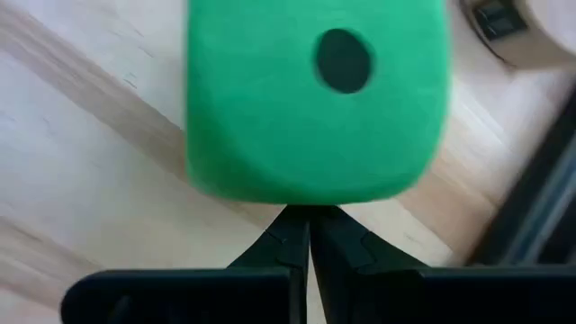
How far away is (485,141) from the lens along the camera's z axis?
0.629 ft

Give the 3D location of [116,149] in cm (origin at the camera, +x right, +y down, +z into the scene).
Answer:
(-7.8, -0.5, 13.3)

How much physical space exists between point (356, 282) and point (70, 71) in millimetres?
143

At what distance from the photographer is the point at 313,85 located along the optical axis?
0.078m

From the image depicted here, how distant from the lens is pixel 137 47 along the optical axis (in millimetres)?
133

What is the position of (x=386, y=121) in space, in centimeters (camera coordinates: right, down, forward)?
(2.8, -1.1, 8.3)

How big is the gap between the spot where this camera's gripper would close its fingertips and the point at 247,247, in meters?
0.059

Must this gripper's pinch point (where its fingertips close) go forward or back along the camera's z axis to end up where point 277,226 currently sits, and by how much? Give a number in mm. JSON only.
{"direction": "back", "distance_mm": 31}

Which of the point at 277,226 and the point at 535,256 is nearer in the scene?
the point at 277,226

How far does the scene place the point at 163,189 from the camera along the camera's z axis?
0.140 metres

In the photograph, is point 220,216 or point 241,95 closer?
point 241,95

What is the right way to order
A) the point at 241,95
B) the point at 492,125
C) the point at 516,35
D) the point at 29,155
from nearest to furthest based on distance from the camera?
the point at 241,95, the point at 29,155, the point at 516,35, the point at 492,125

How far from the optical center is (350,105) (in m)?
0.080

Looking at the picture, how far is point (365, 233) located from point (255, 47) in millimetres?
55

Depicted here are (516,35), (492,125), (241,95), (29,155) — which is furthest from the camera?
(492,125)

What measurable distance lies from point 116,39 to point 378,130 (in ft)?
0.402

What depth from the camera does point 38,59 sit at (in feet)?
0.405

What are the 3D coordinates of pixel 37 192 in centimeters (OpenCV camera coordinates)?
(-10.8, 1.4, 12.6)

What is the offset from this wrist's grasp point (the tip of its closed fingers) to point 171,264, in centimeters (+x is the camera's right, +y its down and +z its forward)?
(-6.7, 3.2, 3.4)

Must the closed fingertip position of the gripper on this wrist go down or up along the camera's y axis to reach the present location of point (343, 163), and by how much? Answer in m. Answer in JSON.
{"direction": "up", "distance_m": 0.018}

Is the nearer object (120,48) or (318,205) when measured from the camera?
(318,205)

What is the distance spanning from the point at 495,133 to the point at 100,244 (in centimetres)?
24.0

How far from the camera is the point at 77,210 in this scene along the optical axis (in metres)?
0.131

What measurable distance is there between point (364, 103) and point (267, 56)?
0.029 m

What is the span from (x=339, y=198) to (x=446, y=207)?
0.136 meters

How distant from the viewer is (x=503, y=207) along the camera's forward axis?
7.73 inches

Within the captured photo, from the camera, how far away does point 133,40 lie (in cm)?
13.3
